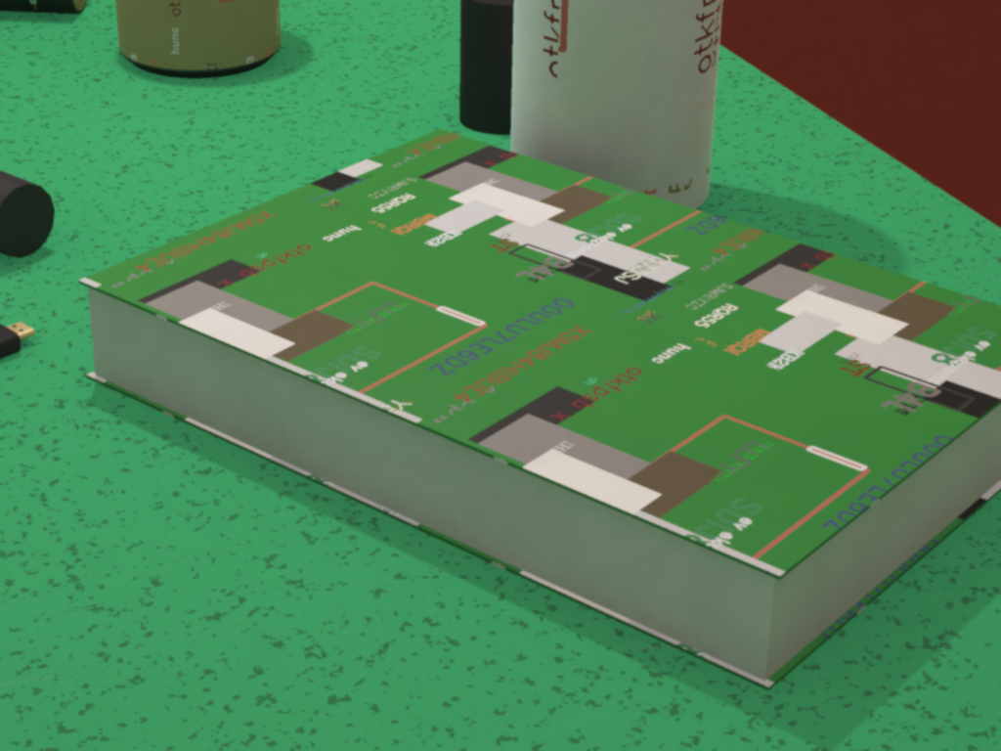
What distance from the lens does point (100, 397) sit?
58.7 cm

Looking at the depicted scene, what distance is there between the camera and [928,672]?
478mm

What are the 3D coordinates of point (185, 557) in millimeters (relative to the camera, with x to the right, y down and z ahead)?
(-79, 46, 514)

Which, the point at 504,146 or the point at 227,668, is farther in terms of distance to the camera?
the point at 504,146

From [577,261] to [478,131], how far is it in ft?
0.618

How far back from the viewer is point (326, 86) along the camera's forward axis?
0.818 meters

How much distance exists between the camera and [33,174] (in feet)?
2.401

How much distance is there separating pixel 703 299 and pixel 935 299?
0.066m

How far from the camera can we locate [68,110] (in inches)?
31.07

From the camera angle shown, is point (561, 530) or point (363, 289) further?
point (363, 289)

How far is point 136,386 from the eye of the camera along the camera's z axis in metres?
0.586

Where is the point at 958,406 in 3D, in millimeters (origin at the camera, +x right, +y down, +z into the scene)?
(117, 8, 527)

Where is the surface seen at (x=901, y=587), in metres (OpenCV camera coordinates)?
(0.099, 0.052, 0.509)

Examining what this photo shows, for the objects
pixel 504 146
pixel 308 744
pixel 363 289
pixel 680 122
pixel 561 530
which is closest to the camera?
pixel 308 744

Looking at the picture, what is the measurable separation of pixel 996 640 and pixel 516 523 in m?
0.118

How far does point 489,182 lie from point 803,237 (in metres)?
0.116

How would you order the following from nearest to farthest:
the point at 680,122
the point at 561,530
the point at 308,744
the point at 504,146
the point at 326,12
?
the point at 308,744, the point at 561,530, the point at 680,122, the point at 504,146, the point at 326,12

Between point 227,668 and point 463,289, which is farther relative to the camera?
point 463,289

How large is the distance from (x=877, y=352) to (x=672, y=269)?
72 millimetres

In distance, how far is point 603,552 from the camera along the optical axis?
490 mm

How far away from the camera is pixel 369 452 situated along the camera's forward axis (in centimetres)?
53.2

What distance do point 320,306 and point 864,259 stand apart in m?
0.204

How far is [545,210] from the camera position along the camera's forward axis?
633 millimetres
